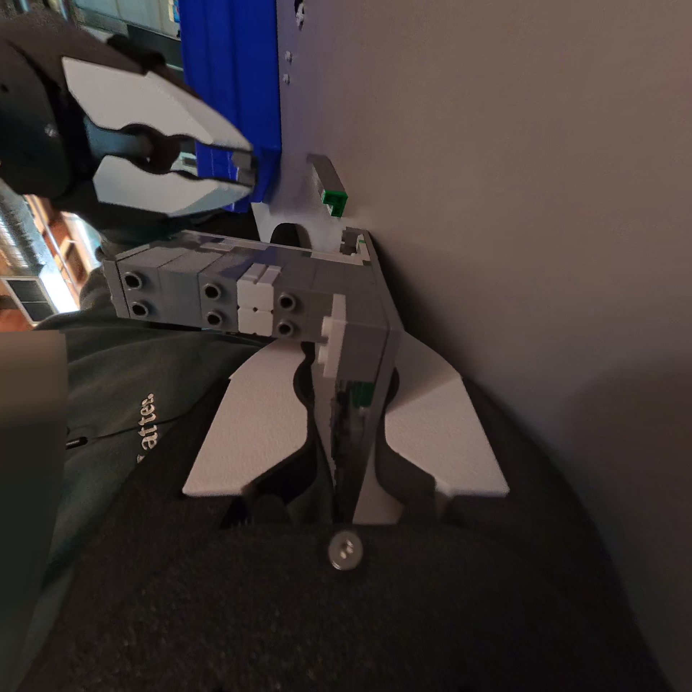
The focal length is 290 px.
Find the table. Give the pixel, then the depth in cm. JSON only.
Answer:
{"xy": [524, 187], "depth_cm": 8.6}

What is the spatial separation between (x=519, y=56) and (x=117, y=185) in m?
0.21

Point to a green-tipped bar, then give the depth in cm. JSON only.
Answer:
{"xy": [329, 183], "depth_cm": 19.9}

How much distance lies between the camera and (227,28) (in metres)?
0.32

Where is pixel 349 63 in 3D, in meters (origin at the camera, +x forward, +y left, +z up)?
(0.181, -0.002, 0.175)

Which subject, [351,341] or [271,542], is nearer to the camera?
[271,542]

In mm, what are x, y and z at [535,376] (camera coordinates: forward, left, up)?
(86, -56, -9)

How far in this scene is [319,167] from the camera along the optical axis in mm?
215

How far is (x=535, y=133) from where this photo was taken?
0.270 feet

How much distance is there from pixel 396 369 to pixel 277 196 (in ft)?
1.26

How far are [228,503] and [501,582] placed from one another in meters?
0.05

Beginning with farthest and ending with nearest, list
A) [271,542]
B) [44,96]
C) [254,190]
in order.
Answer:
[254,190]
[44,96]
[271,542]

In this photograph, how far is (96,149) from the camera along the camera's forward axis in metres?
0.18

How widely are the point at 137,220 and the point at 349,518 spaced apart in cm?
21.1

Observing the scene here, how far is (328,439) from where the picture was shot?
262mm

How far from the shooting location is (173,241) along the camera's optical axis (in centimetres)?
11.1

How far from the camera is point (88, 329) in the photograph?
1.167 feet

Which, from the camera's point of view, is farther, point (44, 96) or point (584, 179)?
point (44, 96)

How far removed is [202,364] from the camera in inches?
13.30
